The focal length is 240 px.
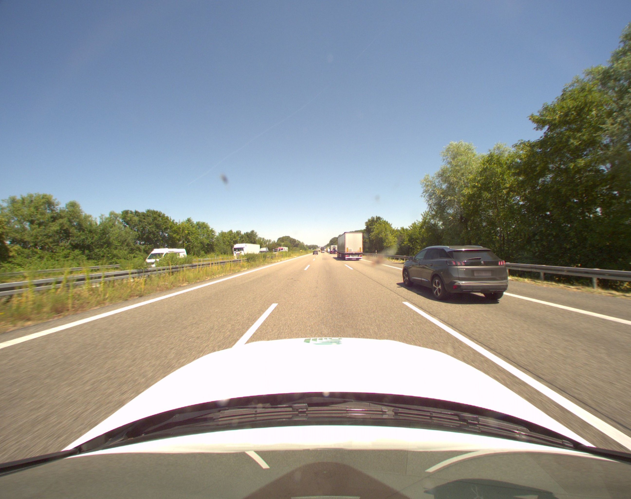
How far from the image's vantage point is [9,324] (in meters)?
5.07

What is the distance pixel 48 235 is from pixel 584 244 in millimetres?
48339

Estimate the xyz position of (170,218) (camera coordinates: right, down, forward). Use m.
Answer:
(-31.41, -6.04, 49.60)

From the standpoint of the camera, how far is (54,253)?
27344 mm

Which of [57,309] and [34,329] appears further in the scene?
[57,309]

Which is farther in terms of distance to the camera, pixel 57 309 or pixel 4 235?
pixel 4 235

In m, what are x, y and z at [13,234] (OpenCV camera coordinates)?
(-32.35, -1.38, 24.88)

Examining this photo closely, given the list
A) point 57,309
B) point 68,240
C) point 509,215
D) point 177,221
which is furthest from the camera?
point 177,221

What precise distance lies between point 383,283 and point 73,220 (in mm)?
40159

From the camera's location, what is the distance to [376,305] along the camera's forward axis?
641 centimetres

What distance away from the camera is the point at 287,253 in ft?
165

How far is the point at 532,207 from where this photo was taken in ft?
47.9

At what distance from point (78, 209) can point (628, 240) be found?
4753 cm

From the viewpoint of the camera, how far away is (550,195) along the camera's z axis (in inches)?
502

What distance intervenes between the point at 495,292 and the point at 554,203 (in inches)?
447

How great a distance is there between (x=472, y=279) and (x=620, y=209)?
1073 centimetres

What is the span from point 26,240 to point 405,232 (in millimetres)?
46930

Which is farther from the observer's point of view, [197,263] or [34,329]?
[197,263]

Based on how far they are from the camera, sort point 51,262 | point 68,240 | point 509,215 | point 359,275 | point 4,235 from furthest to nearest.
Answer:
point 68,240, point 51,262, point 4,235, point 509,215, point 359,275

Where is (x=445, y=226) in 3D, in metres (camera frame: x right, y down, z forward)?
(13.09, -2.17, 24.69)

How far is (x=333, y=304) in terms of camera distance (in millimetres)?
6528

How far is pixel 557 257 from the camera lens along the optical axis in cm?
1266

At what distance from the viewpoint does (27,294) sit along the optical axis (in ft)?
19.3
